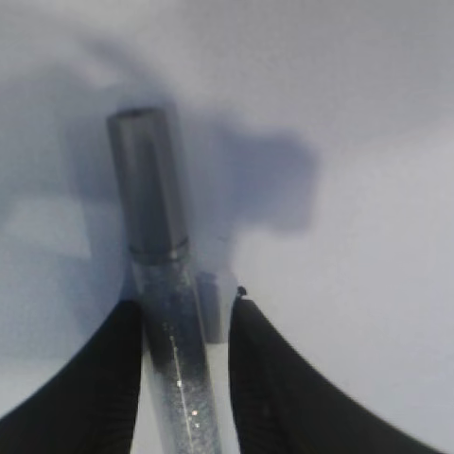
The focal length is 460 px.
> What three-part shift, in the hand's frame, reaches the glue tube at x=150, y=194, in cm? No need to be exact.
1 cm left; 4 cm up; 0 cm back
